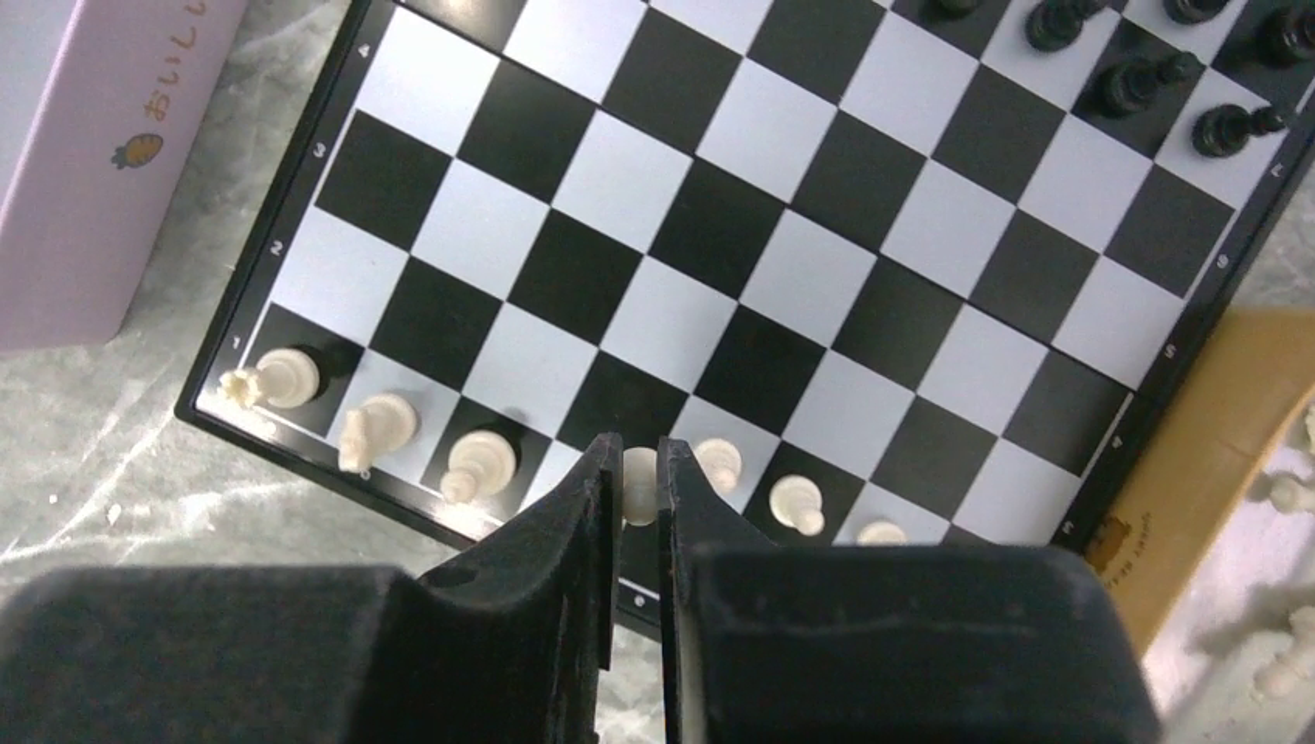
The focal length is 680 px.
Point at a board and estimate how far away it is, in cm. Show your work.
Pixel: (786, 225)
Opposite edges: (234, 275), (1239, 275)
Span in the image = 1239 - 234 = 1005 px
True span: about 31.3 cm
Distance = focal length * true span / span in the image = 680 * 31.3 / 1005 = 21.2 cm
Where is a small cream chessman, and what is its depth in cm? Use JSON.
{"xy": [380, 425], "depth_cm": 19.3}
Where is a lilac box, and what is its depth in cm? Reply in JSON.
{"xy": [112, 62], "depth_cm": 17.2}
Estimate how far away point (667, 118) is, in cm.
19.9
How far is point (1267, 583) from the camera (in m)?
0.240
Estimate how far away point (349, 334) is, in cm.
20.4
